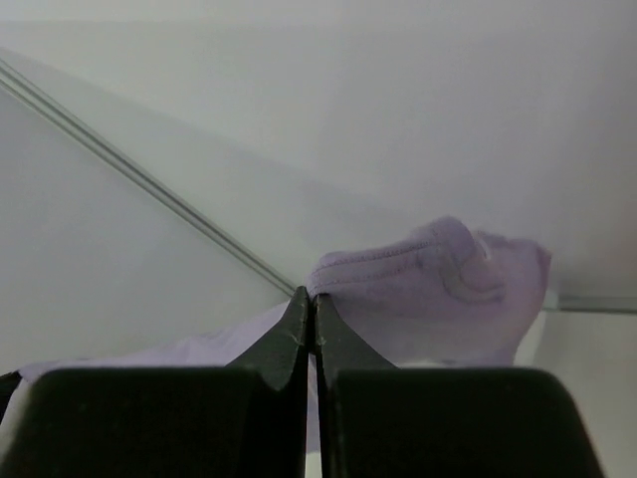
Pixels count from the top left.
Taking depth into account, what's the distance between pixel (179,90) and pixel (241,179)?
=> roughly 7.6 inches
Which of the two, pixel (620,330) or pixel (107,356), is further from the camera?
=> pixel (107,356)
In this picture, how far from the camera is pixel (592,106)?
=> roughly 13.6 inches
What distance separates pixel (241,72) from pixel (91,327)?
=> roughly 24.5 inches
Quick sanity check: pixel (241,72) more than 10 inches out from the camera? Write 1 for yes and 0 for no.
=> 1
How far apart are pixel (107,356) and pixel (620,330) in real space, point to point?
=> roughly 35.9 inches
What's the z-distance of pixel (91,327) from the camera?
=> roughly 31.5 inches
